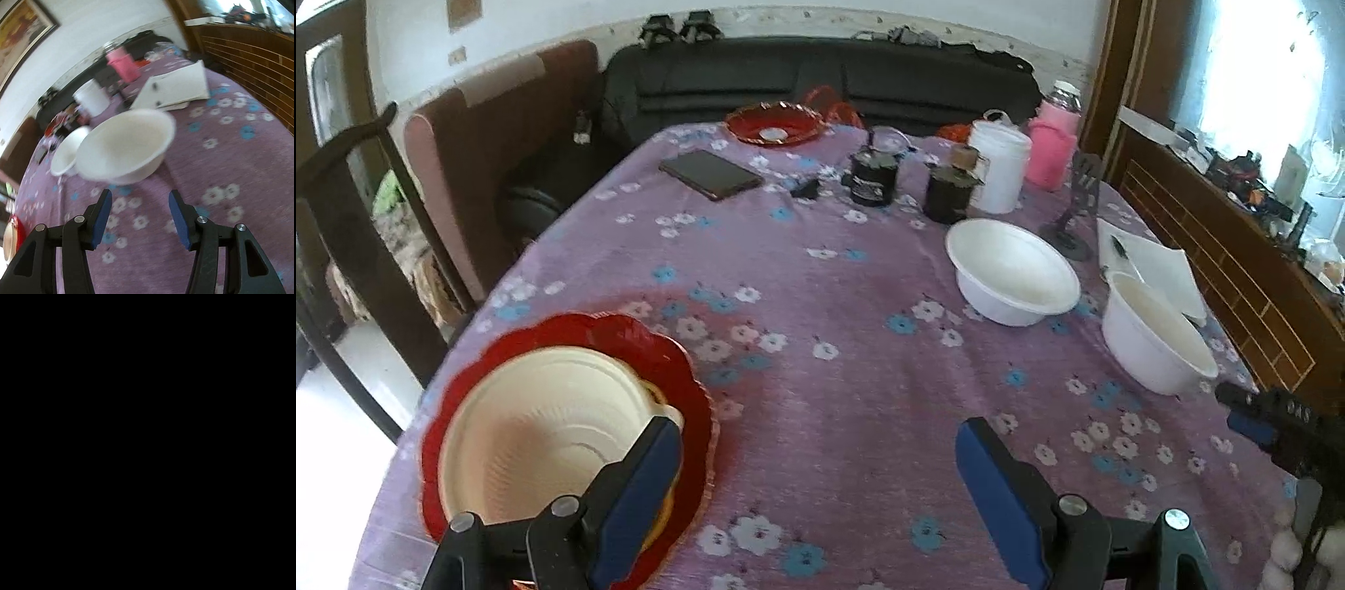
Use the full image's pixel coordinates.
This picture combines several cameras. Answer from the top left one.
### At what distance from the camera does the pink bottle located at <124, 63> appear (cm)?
I'd estimate 43 cm.

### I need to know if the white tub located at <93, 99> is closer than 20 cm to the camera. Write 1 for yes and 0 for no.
0

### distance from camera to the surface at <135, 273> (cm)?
About 12 cm from the camera.

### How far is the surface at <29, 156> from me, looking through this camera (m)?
The camera is 1.22 m from the surface at <29, 156>.

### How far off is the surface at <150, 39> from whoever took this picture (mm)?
About 1114 mm.

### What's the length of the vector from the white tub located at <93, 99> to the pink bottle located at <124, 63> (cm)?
It comes to 18 cm.

